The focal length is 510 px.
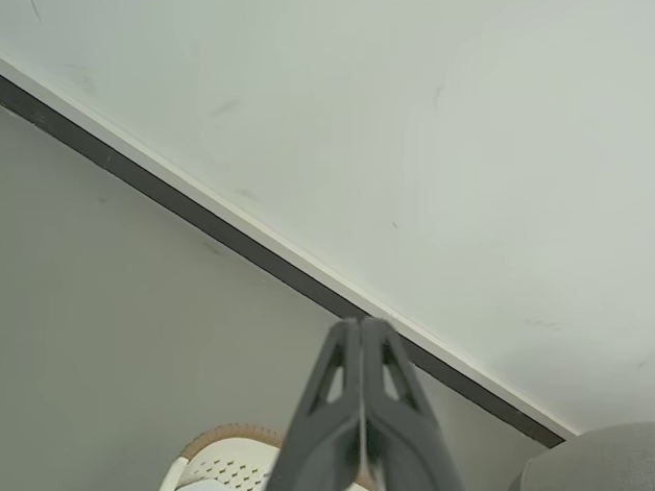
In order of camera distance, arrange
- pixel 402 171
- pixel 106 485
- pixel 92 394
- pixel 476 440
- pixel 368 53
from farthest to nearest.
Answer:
pixel 476 440 > pixel 402 171 > pixel 368 53 > pixel 92 394 > pixel 106 485

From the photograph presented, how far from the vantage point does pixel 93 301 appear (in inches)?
24.23

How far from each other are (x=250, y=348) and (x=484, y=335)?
39.2cm

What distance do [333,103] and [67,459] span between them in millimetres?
503

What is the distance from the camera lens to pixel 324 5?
1.996 feet

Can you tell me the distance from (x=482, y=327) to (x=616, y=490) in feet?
1.072

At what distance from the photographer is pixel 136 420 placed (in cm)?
54.3

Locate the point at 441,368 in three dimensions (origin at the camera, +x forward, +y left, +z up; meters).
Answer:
(0.880, -0.204, -0.219)

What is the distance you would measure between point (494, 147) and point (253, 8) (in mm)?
340

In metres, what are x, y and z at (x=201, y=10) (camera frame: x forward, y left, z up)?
(0.636, 0.149, 0.279)

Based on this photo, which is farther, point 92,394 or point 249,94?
point 249,94

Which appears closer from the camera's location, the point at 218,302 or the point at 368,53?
the point at 368,53

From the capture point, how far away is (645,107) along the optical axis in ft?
1.975

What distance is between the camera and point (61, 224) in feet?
2.179

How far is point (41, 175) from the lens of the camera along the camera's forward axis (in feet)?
2.291

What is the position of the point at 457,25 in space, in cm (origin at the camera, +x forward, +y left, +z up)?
(59.5, -14.9, 25.0)

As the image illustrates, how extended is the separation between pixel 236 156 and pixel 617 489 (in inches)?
25.41

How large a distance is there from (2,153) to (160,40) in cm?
25.7

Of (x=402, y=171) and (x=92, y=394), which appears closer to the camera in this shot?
(x=92, y=394)

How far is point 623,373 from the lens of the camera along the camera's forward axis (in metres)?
0.825

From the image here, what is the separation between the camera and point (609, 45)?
57.5 centimetres

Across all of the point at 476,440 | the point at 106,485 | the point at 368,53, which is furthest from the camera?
the point at 476,440

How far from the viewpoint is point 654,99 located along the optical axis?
0.595 meters
